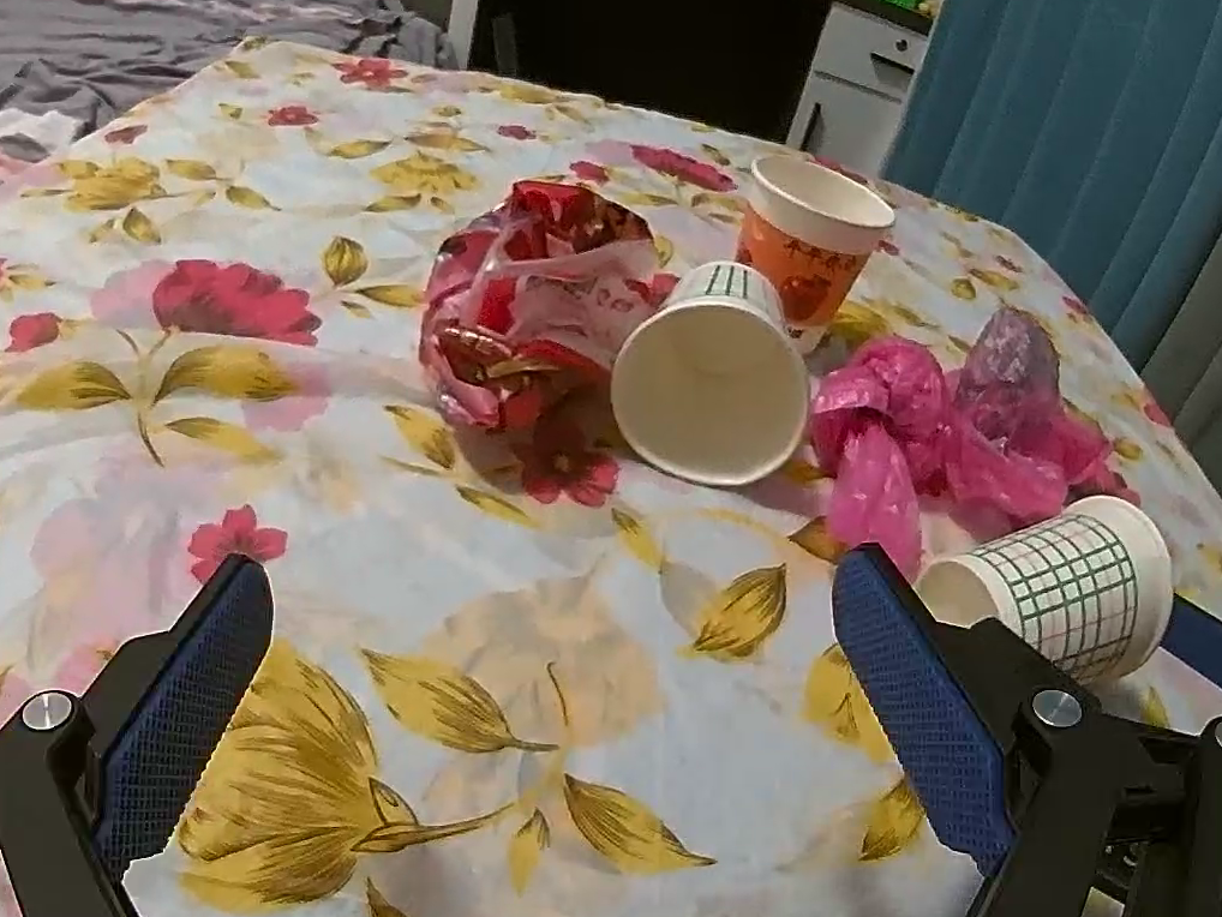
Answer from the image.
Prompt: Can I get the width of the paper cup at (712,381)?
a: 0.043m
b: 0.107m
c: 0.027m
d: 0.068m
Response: d

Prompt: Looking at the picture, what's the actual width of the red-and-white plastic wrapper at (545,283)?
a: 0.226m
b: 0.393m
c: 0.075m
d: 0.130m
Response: c

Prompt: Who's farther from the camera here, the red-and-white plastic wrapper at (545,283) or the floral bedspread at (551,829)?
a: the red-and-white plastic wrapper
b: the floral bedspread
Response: a

